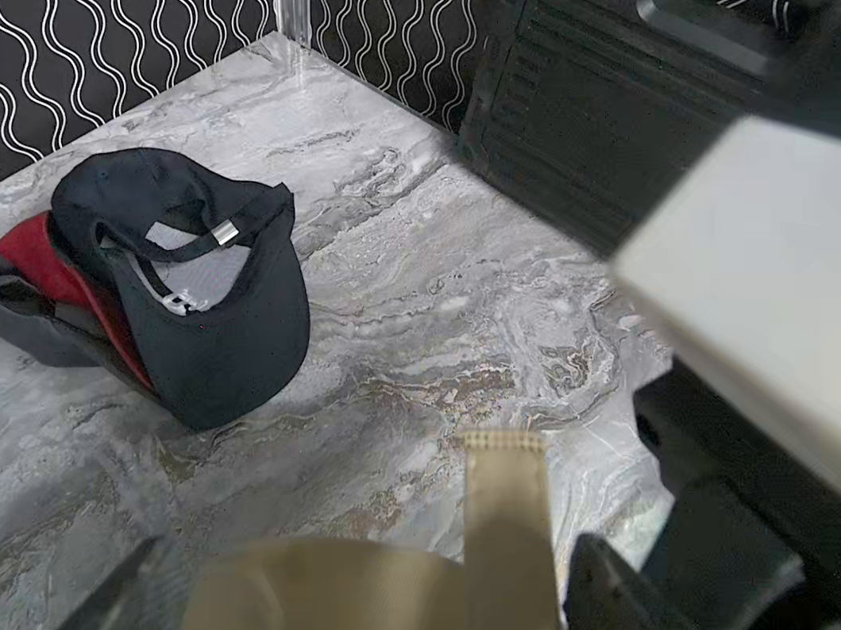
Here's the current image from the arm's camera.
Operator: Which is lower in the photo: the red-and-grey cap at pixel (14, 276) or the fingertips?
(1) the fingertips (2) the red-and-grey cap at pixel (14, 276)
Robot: 1
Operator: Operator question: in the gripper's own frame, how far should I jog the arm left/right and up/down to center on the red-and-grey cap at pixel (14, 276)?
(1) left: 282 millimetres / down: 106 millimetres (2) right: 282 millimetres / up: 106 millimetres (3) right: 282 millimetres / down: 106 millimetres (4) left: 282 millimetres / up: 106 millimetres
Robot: 1
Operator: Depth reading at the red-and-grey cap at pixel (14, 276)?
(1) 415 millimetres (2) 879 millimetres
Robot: 1
